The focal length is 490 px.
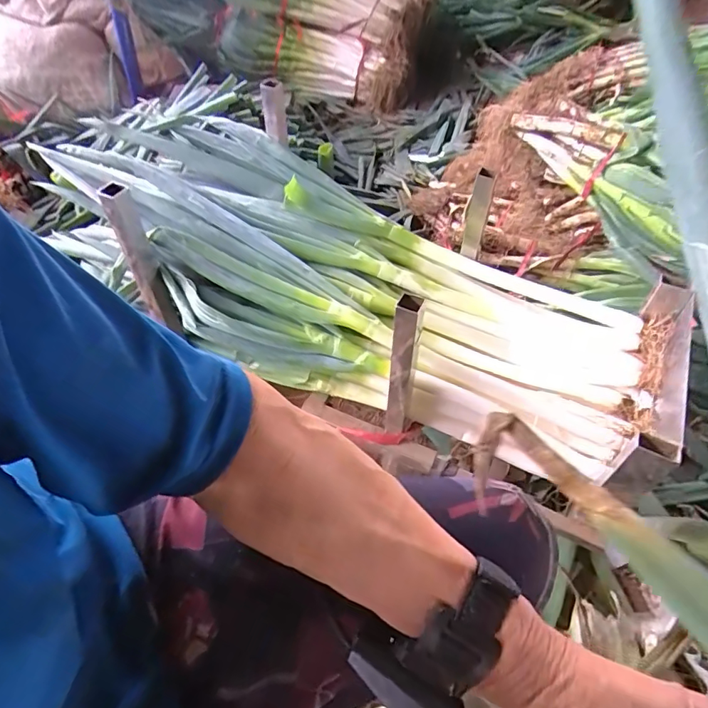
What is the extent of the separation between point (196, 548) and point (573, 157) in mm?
938

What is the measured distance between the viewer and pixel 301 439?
0.282 metres

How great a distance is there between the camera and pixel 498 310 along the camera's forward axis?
0.708 m

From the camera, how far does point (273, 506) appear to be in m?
0.271

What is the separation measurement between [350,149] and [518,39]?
72.4 cm

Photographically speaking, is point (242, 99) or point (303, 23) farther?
point (303, 23)

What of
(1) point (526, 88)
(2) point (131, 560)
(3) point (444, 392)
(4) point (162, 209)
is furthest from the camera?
(1) point (526, 88)

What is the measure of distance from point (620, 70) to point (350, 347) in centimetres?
106.7

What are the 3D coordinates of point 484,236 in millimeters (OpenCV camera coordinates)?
(265, -237, 992)

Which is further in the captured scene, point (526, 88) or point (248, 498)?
point (526, 88)

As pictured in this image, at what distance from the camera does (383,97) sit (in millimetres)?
1557

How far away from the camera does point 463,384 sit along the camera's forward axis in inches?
24.37

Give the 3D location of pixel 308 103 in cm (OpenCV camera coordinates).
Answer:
(-15.0, -81.7, 159.9)

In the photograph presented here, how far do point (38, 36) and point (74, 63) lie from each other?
0.406 feet

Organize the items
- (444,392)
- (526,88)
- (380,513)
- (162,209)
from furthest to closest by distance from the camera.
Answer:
(526,88) > (162,209) > (444,392) > (380,513)

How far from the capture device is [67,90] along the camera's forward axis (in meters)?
1.461

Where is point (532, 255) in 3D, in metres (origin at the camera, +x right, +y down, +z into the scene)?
(0.351, -0.194, 0.964)

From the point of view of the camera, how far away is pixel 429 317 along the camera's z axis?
2.223 feet

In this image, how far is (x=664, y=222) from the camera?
0.852 metres

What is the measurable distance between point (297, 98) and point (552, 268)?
109.1 cm

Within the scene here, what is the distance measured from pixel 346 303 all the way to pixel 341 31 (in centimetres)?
133.1

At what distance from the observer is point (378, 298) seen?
676 millimetres
